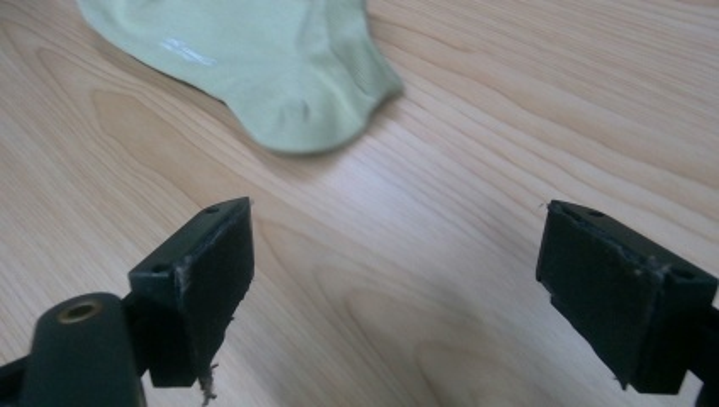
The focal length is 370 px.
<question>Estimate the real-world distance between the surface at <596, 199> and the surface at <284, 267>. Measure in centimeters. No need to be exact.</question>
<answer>12 cm</answer>
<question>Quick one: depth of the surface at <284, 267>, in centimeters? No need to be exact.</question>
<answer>14 cm</answer>
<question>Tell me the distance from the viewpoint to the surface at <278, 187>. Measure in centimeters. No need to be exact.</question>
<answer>16 cm</answer>
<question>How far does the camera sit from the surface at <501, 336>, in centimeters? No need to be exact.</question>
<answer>12 cm</answer>
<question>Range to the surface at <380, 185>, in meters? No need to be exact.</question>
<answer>0.15 m</answer>
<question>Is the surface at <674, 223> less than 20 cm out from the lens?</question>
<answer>yes</answer>
